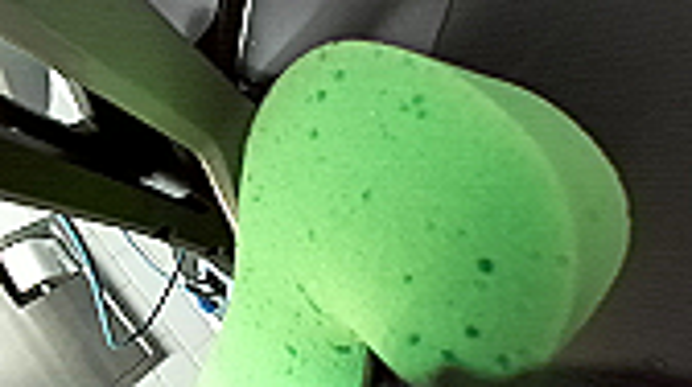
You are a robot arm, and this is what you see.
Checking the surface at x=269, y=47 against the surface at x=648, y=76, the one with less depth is the surface at x=648, y=76.
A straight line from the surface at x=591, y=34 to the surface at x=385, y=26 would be 12.5 cm long.
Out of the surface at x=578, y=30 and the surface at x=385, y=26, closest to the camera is the surface at x=578, y=30.
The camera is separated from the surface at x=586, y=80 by 17.3 cm.
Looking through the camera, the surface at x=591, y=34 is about 16.7 cm away.
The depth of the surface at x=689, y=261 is 17.9 cm.
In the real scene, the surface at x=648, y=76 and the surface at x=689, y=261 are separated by 9.7 cm, point to point.
